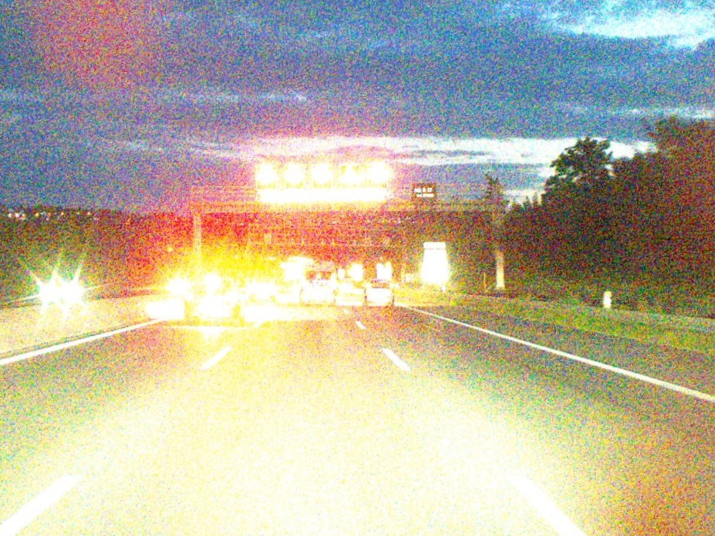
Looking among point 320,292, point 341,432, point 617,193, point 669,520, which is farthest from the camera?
point 320,292

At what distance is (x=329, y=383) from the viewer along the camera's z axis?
1782cm

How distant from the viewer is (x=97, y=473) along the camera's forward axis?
940 centimetres

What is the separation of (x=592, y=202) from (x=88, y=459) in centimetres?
5190

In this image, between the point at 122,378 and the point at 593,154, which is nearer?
the point at 122,378

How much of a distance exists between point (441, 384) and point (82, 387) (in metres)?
5.15

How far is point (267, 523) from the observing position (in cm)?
757

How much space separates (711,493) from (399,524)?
106 inches

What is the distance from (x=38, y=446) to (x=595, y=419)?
20.4 ft

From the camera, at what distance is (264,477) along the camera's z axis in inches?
371

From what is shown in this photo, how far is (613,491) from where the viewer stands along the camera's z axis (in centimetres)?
896

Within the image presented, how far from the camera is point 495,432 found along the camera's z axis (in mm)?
12346

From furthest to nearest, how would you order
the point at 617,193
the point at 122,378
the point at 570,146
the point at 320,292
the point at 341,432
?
the point at 570,146
the point at 320,292
the point at 617,193
the point at 122,378
the point at 341,432

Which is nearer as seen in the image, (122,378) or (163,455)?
(163,455)

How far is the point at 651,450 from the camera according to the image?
439 inches

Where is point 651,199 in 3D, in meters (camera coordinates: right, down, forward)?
(11.49, -2.52, 47.93)

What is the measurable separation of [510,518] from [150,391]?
29.4ft

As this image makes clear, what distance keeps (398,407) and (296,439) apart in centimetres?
312

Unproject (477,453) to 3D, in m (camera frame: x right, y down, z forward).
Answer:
(1.07, 1.56, 10.83)

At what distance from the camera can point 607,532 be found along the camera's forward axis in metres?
7.51

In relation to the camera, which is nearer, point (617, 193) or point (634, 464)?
point (634, 464)

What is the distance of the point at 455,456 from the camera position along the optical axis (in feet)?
34.9

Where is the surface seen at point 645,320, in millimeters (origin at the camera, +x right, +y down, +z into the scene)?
(8373, 1479, 35706)
